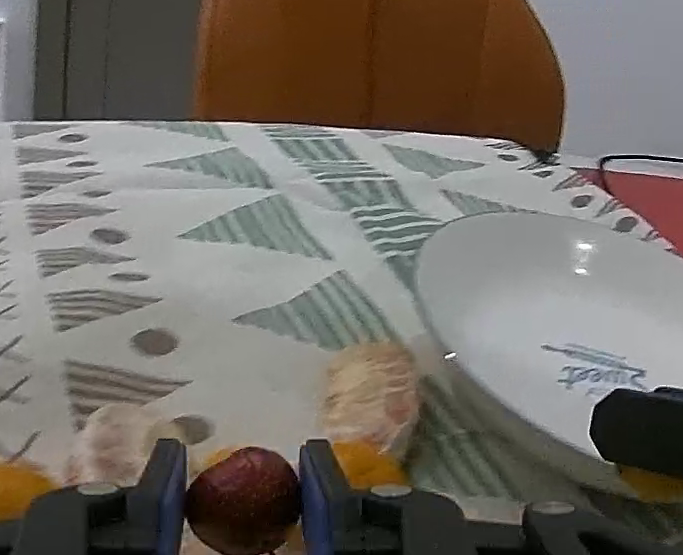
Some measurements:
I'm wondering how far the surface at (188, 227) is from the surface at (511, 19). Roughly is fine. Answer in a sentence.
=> That's roughly 631mm.
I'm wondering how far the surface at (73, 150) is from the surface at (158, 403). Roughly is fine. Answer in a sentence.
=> That's roughly 247mm.
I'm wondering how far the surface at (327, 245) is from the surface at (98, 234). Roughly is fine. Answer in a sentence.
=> That's roughly 121mm.
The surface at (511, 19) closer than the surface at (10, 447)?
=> No.
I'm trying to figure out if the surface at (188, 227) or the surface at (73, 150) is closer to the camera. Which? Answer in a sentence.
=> The surface at (188, 227) is closest.
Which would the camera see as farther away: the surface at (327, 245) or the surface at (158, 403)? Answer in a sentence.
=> The farther one is the surface at (327, 245).
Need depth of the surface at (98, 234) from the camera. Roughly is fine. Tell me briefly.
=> Estimated at 362mm.
